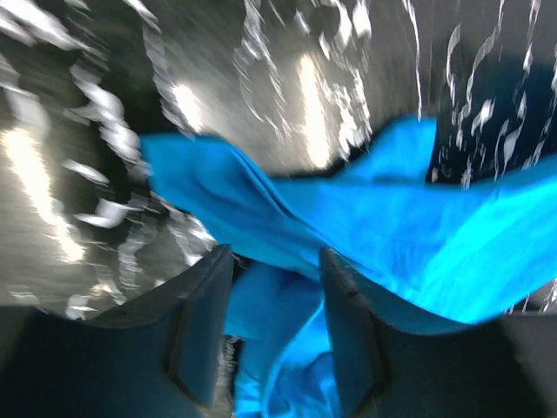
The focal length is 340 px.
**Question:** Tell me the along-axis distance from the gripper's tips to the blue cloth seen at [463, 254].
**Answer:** 65 mm

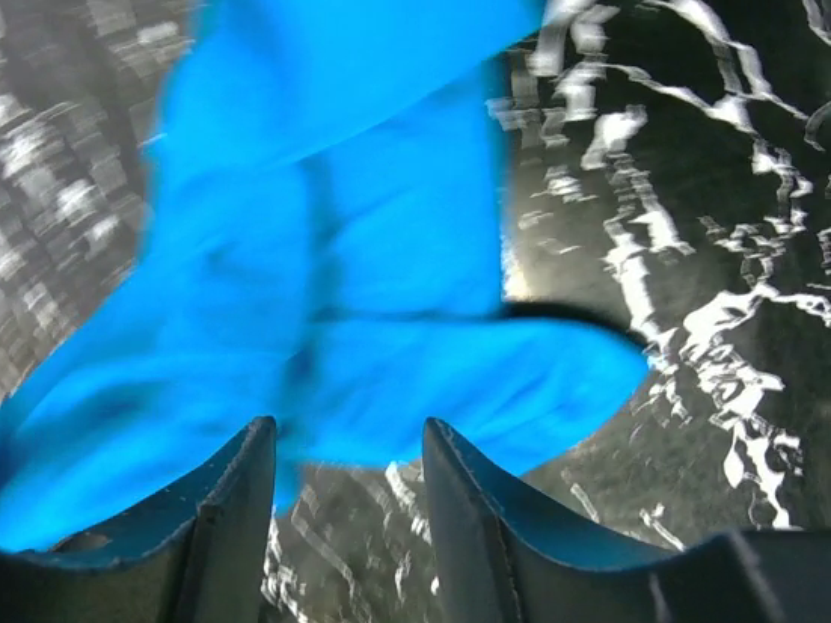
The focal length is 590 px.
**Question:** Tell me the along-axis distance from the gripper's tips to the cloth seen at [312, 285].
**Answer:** 125 mm

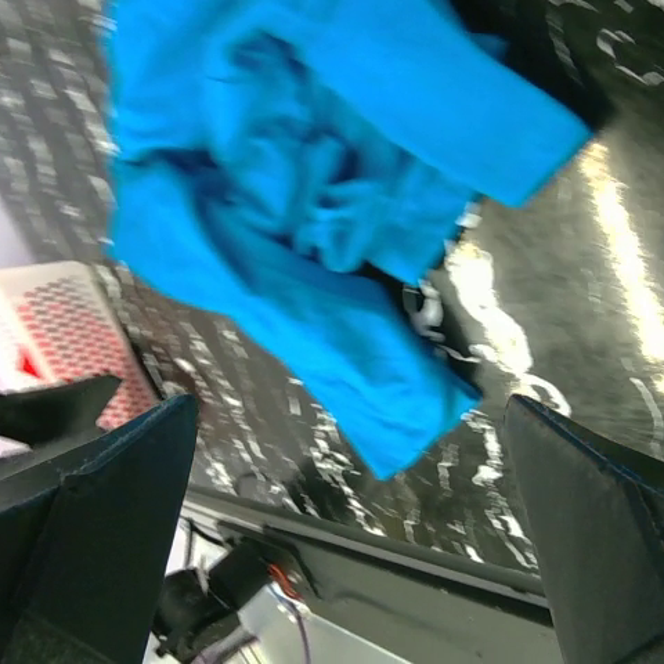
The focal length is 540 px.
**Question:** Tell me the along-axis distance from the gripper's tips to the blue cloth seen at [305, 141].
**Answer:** 167 mm

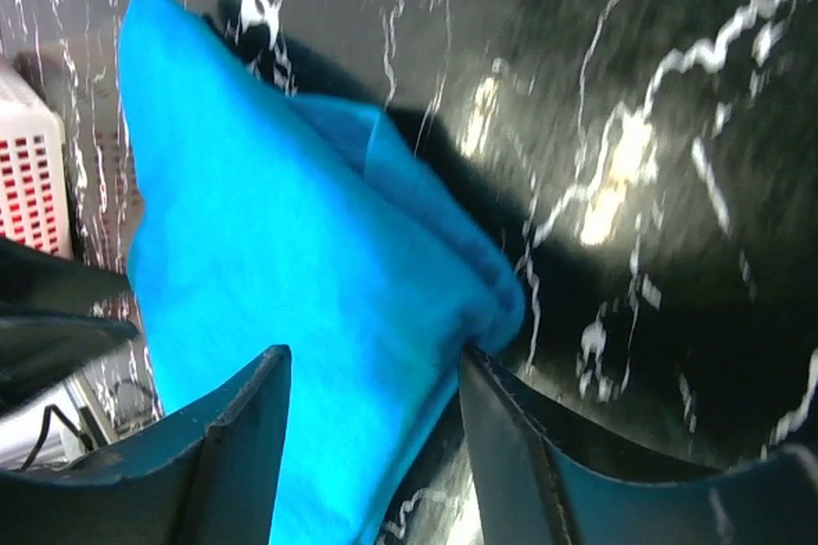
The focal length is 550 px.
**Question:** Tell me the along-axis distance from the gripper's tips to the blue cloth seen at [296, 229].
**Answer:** 38 mm

